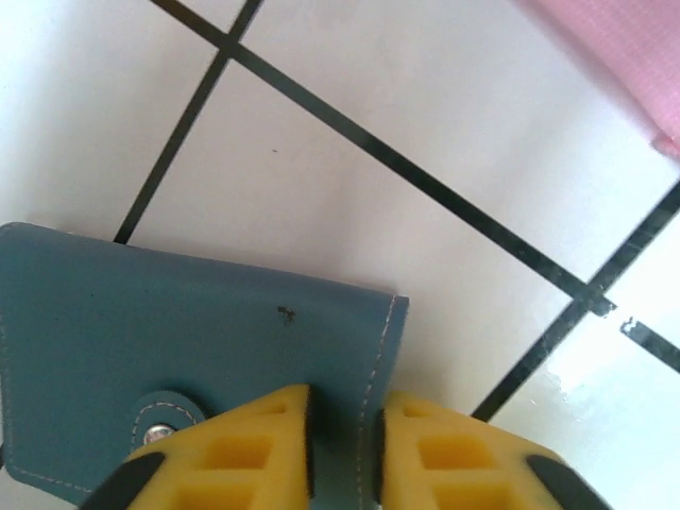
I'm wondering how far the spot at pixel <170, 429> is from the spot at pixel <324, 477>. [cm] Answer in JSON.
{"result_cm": 3.7}
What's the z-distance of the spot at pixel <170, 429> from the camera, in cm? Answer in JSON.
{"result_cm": 9.7}
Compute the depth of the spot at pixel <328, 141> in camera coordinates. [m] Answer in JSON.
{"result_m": 0.097}
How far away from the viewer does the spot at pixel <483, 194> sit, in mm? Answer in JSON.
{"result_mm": 90}
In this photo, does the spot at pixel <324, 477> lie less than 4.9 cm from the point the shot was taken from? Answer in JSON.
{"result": false}
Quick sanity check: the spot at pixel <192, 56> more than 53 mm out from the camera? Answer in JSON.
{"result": true}
